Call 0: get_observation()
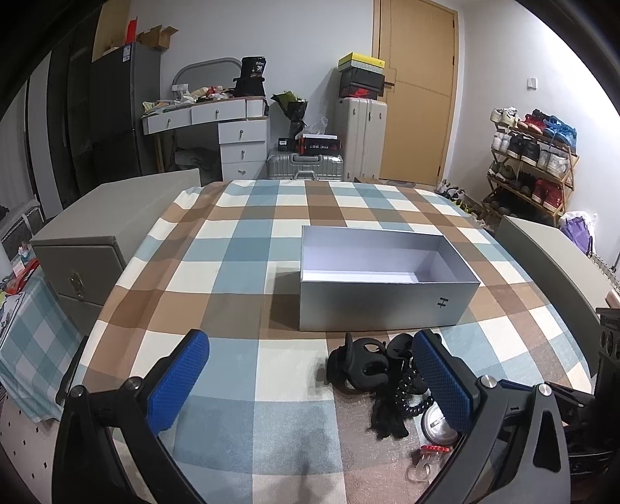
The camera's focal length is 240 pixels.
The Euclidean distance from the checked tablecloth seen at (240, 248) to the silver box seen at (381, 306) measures 22.1 cm.
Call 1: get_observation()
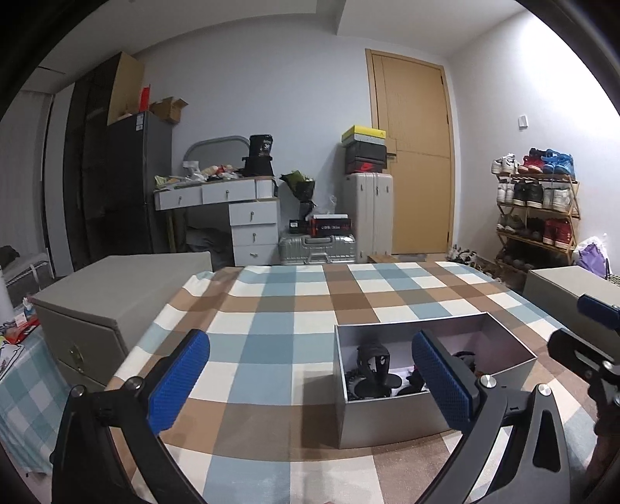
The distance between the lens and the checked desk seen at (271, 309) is 38.4 cm.
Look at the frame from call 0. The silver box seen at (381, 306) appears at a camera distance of 20.8 cm.
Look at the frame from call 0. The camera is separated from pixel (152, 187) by 45.2 cm.
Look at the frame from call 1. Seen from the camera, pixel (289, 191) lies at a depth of 195.8 cm.
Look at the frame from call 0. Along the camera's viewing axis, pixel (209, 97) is 127.7 cm out.
